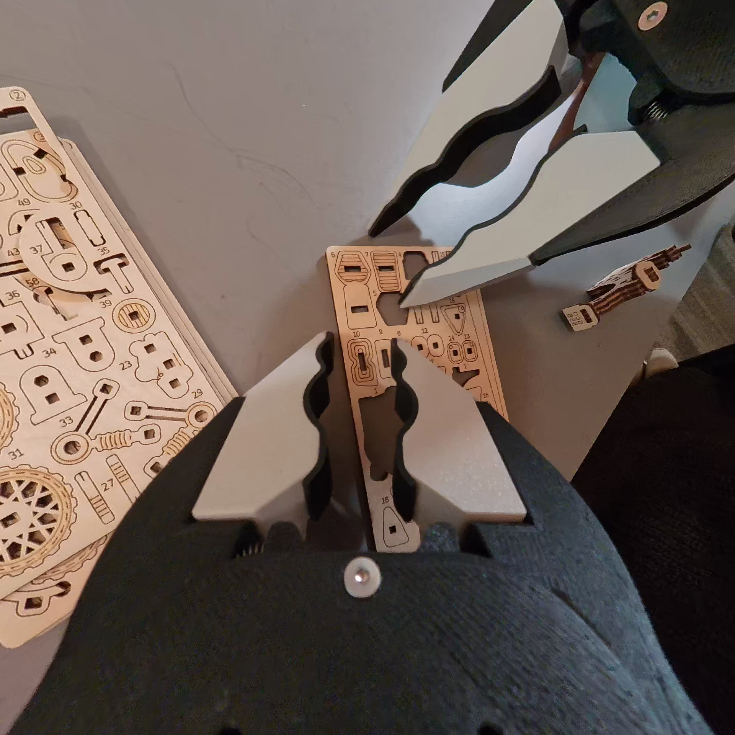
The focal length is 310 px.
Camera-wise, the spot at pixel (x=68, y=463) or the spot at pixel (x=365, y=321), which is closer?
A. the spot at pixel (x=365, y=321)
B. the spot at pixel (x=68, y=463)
B
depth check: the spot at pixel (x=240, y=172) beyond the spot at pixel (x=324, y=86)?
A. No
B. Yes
A
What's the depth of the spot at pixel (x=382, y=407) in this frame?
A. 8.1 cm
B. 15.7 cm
B
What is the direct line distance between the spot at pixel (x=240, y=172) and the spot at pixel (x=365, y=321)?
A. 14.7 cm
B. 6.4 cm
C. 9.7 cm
C
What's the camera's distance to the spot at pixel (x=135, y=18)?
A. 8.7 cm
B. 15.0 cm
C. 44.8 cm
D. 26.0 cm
B
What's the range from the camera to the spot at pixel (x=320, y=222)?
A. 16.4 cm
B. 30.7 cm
A
